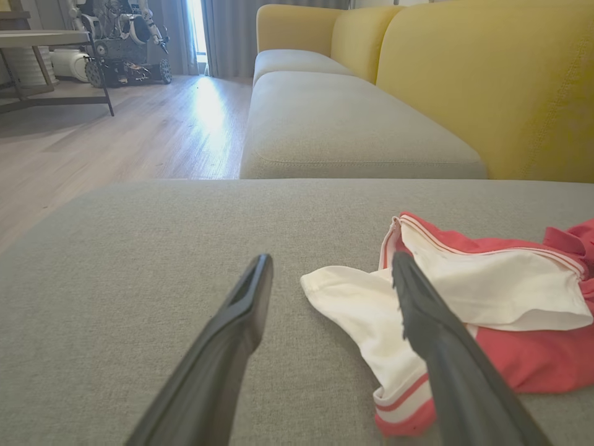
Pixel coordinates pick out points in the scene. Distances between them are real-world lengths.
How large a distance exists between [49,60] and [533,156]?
12.079 feet

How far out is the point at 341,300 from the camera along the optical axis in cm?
22.2

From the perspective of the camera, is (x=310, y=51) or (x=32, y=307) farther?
(x=310, y=51)

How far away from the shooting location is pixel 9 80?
2.386 m

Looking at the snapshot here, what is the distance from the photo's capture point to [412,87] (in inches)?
44.37

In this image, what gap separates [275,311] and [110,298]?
13.5cm

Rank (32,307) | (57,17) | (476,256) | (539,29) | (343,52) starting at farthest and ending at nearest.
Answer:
(57,17) > (343,52) > (539,29) > (32,307) > (476,256)

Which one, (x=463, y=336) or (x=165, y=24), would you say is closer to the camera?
(x=463, y=336)

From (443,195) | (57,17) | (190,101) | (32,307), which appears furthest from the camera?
(57,17)

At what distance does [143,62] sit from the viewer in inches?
117.18

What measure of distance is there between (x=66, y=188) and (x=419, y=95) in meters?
1.369

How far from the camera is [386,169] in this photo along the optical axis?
2.068 ft

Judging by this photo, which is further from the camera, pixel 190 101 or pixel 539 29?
pixel 190 101

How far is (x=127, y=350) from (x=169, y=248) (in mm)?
112

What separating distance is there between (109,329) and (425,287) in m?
0.235

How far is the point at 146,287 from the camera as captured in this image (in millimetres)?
263

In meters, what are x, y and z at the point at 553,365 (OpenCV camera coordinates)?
(0.173, 0.096, 0.177)

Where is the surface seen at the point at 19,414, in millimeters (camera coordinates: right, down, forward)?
(-166, 114, 182)

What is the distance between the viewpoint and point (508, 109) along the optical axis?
25.53 inches

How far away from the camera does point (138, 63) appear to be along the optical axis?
294.1 cm

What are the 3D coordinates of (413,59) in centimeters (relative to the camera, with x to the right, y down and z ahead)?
(44.4, -62.6, 112.4)

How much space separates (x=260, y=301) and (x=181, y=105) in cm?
259.0

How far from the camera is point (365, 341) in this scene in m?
0.189
